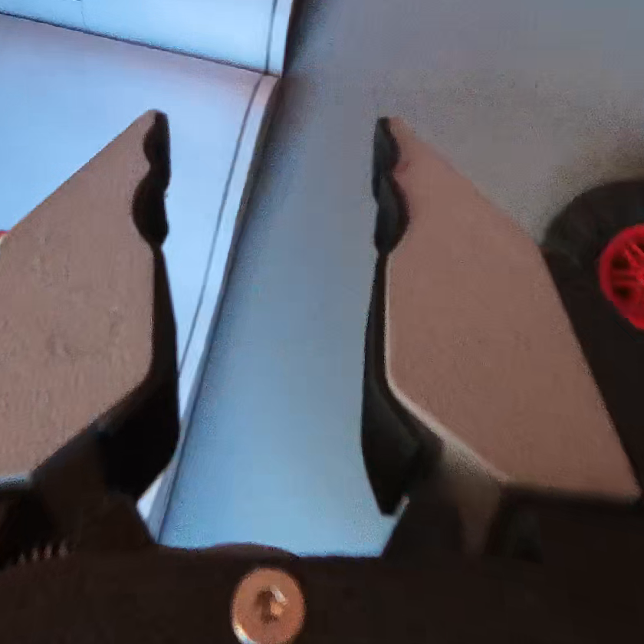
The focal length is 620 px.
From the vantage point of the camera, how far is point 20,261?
88 millimetres

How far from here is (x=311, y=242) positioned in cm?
21.5

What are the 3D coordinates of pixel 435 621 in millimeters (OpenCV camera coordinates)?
(8, 22, 57)

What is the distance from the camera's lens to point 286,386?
22.2 centimetres

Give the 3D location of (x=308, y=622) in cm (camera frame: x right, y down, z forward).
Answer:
(-0.2, 2.3, 5.7)

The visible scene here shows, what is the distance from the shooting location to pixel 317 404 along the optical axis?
0.728 ft

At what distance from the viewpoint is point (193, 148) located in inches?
7.93

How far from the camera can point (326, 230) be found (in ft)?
0.70

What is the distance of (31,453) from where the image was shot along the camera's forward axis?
6.8 centimetres

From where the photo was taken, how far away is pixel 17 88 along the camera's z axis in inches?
7.99

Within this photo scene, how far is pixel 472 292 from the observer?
8.9cm
